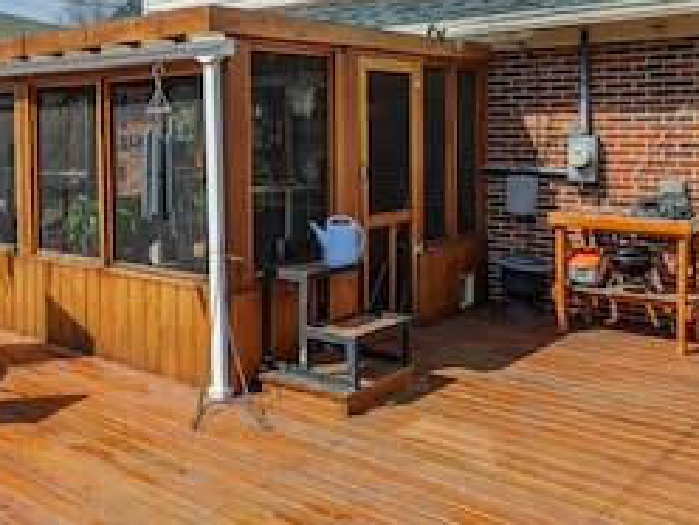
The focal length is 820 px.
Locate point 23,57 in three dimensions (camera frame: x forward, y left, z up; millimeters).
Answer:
(5220, 2223, 1396)

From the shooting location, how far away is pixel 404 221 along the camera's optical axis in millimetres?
6209

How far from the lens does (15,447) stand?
12.9 ft

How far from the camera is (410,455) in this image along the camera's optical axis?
4132 mm

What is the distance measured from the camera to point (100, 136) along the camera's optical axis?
16.9ft

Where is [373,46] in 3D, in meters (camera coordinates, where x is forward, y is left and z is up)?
(5.59, -0.14, 1.48)

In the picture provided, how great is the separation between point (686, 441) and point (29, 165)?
171 inches

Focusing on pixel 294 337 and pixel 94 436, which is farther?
pixel 294 337

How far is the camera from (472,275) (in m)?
7.37

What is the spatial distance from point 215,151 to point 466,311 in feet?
10.9

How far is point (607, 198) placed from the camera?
276 inches

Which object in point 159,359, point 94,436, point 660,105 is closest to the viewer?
point 94,436

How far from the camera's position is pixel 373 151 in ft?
19.1

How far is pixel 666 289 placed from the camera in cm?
685

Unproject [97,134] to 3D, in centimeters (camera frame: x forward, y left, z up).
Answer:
(518, 167, 85)

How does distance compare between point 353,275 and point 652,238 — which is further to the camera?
point 652,238

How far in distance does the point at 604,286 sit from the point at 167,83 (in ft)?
12.4

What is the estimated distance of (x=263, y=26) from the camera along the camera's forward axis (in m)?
4.61

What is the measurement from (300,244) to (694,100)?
3307 millimetres

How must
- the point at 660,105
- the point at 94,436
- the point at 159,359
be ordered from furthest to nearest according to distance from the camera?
1. the point at 660,105
2. the point at 159,359
3. the point at 94,436

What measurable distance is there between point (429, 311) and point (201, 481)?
3368mm

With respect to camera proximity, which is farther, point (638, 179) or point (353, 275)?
point (638, 179)

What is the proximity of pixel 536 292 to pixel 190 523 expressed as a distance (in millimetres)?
4527
